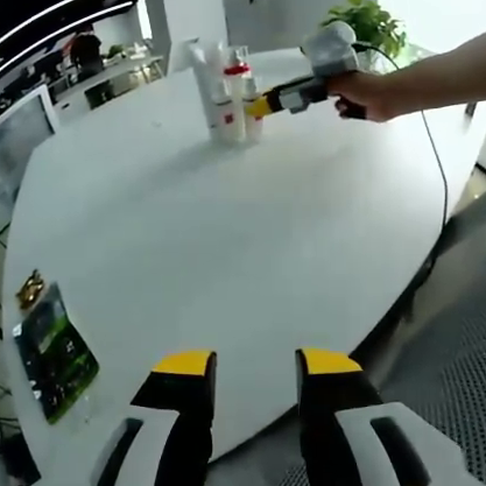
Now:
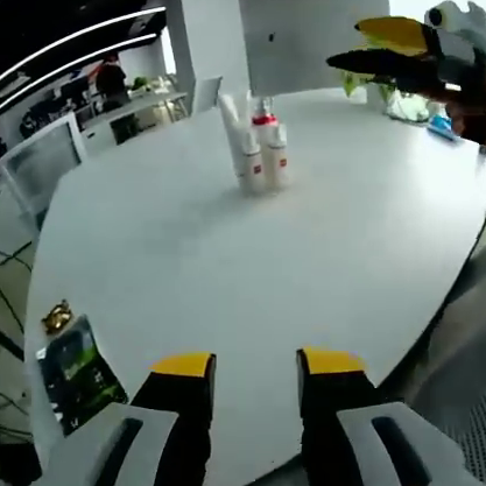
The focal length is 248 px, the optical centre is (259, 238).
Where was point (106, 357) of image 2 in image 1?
[76, 325]
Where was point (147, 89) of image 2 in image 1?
[122, 56]
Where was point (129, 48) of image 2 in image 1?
[105, 18]
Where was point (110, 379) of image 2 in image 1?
[80, 347]
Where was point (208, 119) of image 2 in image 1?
[182, 76]
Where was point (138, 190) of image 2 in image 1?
[109, 152]
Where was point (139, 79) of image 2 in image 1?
[114, 47]
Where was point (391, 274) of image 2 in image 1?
[370, 227]
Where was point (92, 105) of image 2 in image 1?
[67, 77]
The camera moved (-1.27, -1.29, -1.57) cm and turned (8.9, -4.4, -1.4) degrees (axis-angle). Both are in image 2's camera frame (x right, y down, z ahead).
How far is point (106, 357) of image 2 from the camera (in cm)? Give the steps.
Match in image 1: (76, 325)
Lens distortion: too large to triangulate
Estimated depth ≈ 22.8 cm
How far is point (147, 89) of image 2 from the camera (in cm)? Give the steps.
Match in image 1: (122, 56)
Lens distortion: too large to triangulate
Estimated depth ≈ 419.7 cm
